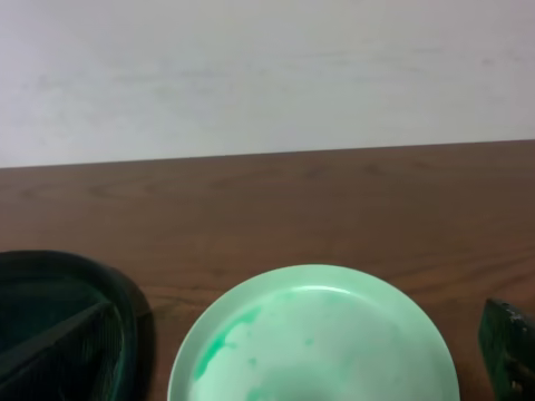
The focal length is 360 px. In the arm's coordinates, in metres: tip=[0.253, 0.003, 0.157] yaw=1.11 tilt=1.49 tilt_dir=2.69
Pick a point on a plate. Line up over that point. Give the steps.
Plate: pixel (312, 334)
Where the gripper would land: below the image
Offset right in the image ≈ -0.001 m
Offset up in the image ≈ 0.129 m
Image right, in the arm's axes = (cos(yaw), sin(yaw)) = (cos(1.11), sin(1.11)) = (0.445, 0.896)
Image up, in the arm's axes = (-sin(yaw), cos(yaw)) = (-0.896, 0.445)
Move = offset right · image right + offset up · image up = -0.001 · (0.445, 0.896) + 0.129 · (-0.896, 0.445) = (-0.116, 0.057) m
Target = tip + move = (0.253, 0.003) + (-0.116, 0.057) = (0.137, 0.060) m
Length of the move = √((-0.116)² + 0.057²) = 0.129 m
Lined up already (within 0.02 m)? 0.129 ≥ 0.02, so no
